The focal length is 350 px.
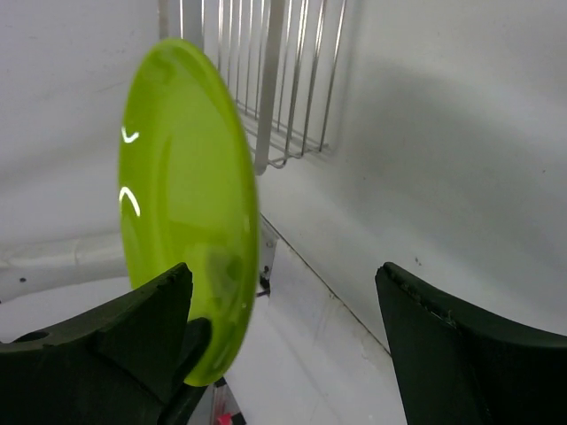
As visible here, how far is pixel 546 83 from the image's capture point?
210mm

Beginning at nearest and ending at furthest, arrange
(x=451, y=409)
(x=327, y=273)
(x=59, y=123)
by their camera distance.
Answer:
(x=451, y=409) < (x=327, y=273) < (x=59, y=123)

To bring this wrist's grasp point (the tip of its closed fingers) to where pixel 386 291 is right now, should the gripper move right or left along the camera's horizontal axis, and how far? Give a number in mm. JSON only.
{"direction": "right", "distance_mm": 41}

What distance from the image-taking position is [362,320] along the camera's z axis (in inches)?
15.69

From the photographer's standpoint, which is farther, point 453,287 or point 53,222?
point 53,222

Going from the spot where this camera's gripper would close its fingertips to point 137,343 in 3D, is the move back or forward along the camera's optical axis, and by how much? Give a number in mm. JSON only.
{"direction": "back", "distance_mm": 54}

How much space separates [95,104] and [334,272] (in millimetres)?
587

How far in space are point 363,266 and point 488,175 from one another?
167mm

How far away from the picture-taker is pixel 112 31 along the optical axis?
64.2 cm

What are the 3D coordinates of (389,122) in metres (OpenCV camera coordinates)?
(0.097, -0.088, 0.316)

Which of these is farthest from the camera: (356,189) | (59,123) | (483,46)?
(59,123)

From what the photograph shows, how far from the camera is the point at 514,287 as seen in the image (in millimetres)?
248

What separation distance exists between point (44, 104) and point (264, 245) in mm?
496

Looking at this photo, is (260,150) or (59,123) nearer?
(260,150)

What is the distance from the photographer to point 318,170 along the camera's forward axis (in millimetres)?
416

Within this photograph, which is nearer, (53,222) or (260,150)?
(260,150)

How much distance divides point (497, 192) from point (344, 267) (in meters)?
0.198

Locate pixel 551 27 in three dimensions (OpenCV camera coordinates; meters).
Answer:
(0.160, -0.114, 0.203)

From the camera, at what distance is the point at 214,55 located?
22.96 inches

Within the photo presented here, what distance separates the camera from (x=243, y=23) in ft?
1.611

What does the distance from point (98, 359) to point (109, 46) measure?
73.6 centimetres

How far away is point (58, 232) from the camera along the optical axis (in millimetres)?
778

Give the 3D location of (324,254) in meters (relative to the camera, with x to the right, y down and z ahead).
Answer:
(0.052, 0.045, 0.436)

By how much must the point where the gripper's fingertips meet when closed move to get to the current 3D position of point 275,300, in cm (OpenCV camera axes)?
(-0.9, 10.6, 40.6)

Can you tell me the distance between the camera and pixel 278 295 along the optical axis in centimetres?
54.6

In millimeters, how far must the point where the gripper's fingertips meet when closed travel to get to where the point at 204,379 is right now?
59

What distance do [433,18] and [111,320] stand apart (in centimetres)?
29.7
